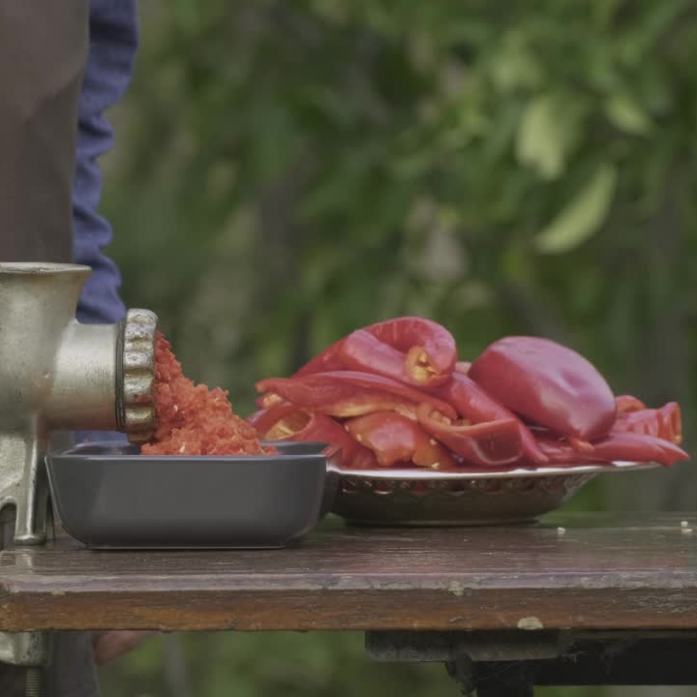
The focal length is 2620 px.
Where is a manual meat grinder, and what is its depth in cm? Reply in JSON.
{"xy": [16, 423], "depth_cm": 161.1}
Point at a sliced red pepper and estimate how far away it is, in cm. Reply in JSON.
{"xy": [352, 393], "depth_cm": 172.9}
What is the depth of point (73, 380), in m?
1.60
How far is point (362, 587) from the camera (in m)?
1.42
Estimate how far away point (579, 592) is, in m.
1.41
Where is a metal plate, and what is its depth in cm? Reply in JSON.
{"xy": [461, 495], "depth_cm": 170.3}
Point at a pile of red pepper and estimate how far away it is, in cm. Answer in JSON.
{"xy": [461, 404], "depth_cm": 170.6}
